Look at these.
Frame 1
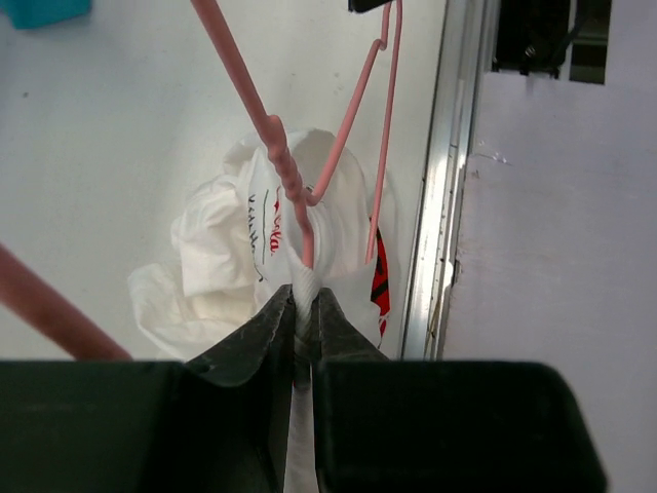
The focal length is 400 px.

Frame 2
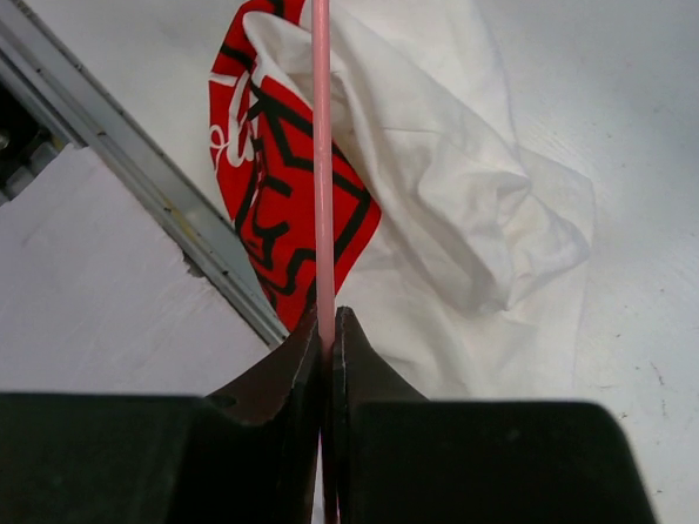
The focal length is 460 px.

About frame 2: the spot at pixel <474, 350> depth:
287 mm
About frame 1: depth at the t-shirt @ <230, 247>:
341 mm
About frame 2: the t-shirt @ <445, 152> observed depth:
240 mm
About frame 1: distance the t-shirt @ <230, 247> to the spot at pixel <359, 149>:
181 mm
